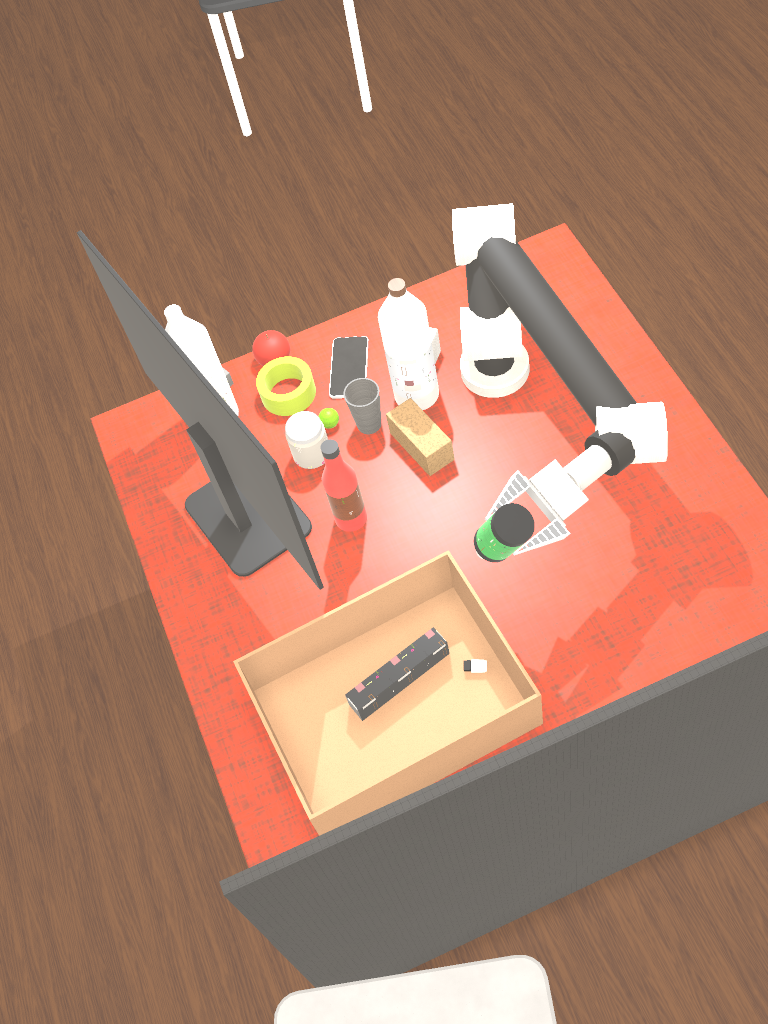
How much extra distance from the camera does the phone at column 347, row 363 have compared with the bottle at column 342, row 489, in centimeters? 32 cm.
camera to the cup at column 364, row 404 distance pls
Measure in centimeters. 229 cm.
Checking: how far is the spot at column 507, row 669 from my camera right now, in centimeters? 198 cm.
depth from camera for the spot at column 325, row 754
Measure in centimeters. 196 cm.
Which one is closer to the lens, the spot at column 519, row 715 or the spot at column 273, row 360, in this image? The spot at column 519, row 715.
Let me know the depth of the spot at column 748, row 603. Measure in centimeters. 200 cm.
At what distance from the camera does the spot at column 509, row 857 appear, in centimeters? 200 cm.
